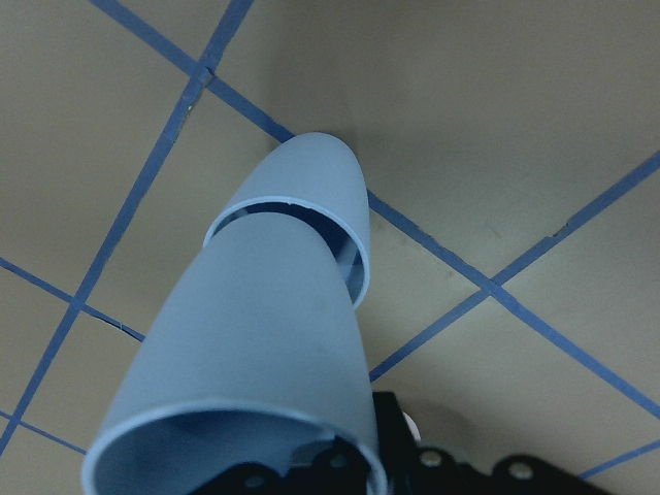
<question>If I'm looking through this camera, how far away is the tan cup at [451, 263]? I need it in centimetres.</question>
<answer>Not in the image.</answer>
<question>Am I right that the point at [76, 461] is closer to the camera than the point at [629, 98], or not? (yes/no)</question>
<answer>No.</answer>
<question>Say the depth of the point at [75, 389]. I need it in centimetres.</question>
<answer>48.6</answer>
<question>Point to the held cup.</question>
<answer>[259, 352]</answer>
